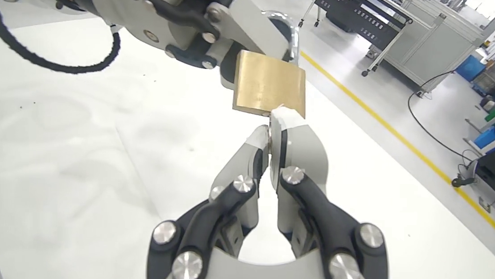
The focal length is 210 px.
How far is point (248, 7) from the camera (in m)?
0.121
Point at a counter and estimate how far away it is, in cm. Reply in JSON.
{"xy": [83, 122], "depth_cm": 28.5}
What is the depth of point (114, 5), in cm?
12.7
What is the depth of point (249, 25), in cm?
12.2
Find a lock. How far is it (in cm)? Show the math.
Pixel: (269, 83)
Endpoints: (235, 81), (305, 88)
Size in the image = sqrt((305 - 235)^2 + (88 - 81)^2) = 70 px
Real size: about 4.5 cm
Distance = focal length * real size / size in the image = 210 * 4.5 / 70 = 13.5 cm
